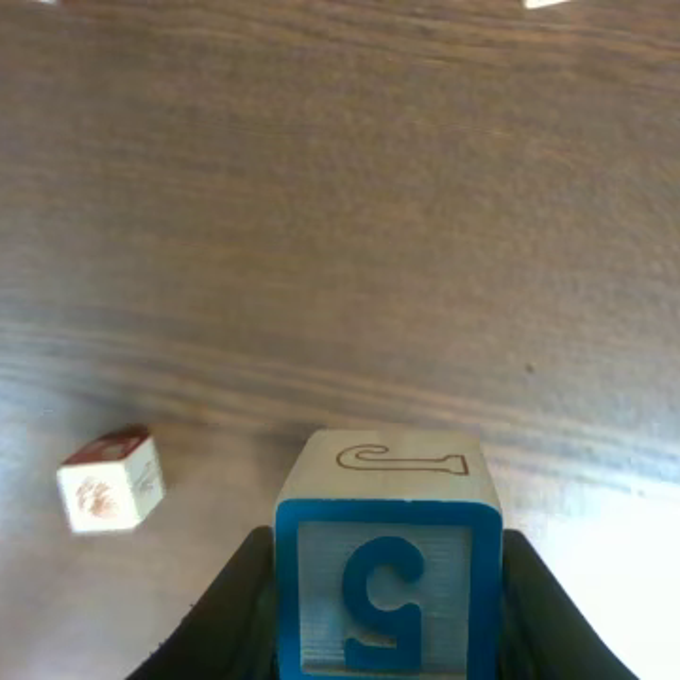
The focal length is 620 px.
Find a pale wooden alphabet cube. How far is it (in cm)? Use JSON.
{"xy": [386, 507], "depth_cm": 8.2}
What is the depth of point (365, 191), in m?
0.25
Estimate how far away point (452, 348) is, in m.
0.26
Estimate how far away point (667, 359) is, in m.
0.26
